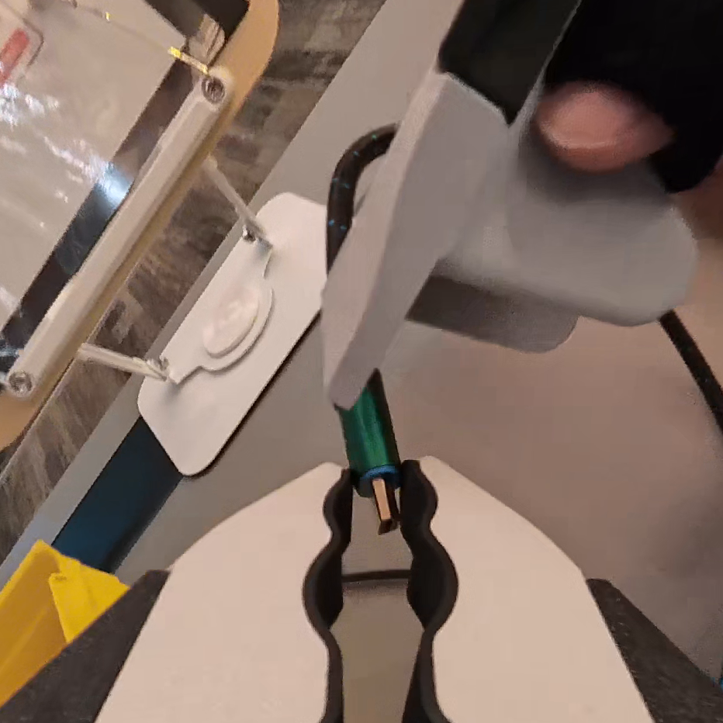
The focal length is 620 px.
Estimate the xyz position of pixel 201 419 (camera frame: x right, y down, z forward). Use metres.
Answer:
(-0.124, 0.051, 0.496)

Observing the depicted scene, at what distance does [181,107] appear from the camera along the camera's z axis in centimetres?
38.2

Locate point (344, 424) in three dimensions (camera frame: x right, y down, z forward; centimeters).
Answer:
(-0.3, 1.5, 13.4)

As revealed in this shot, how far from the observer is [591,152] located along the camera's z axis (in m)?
0.113

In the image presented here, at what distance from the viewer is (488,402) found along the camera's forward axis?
331 millimetres

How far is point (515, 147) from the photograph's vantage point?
4.66 inches

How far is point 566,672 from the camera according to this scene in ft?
0.232

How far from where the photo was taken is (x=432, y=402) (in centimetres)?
35.6

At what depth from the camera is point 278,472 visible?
0.411m

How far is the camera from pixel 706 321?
27.9cm

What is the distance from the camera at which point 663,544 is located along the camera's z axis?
23.6 centimetres
